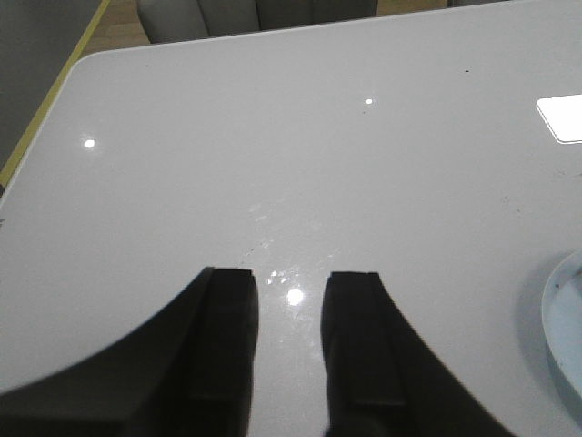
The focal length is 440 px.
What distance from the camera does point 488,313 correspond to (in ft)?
1.30

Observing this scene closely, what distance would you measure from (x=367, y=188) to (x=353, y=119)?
0.12m

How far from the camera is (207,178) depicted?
1.800 feet

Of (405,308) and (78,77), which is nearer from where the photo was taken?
(405,308)

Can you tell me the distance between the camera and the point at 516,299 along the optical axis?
1.316 ft

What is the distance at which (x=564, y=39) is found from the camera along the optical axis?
0.65 m

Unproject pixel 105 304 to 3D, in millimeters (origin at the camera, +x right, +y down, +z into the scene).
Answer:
(-186, 106, 446)

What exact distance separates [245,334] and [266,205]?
419 mm

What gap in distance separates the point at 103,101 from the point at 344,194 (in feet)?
1.37

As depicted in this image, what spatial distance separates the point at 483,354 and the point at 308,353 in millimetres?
145

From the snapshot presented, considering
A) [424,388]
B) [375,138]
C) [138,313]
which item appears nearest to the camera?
[424,388]

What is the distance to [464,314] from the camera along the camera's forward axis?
15.64 inches

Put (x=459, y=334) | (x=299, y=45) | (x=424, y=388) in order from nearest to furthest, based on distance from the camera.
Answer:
1. (x=424, y=388)
2. (x=459, y=334)
3. (x=299, y=45)

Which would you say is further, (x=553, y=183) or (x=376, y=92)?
(x=376, y=92)

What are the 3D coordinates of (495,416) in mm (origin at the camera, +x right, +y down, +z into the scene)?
(155, 166, 342)

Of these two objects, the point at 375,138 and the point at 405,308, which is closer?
the point at 405,308

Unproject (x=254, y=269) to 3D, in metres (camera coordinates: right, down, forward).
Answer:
(-0.038, 0.073, 0.453)

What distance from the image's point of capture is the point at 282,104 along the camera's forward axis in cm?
63.1

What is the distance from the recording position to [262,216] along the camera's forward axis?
499 mm

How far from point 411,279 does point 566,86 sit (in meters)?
0.36

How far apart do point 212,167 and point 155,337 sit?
489mm

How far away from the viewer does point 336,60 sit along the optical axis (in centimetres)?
68.7

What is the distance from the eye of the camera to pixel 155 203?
0.53 meters
